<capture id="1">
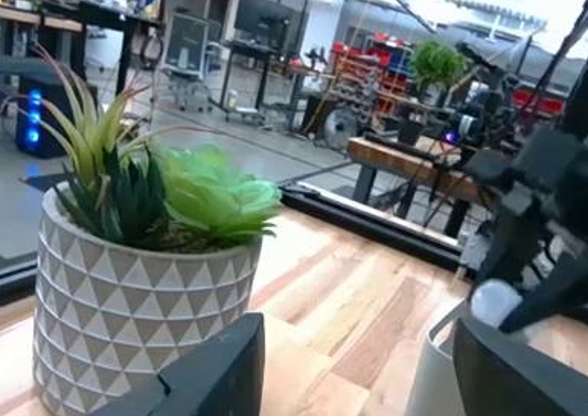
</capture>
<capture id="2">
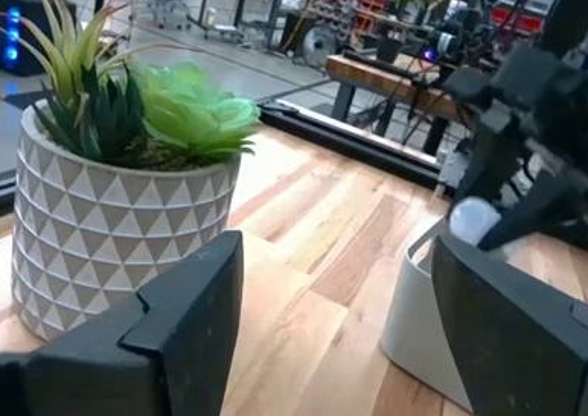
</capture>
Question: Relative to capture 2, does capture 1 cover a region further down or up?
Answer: up

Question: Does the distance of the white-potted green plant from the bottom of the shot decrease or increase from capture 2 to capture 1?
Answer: decrease

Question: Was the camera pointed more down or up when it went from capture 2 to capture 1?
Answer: up

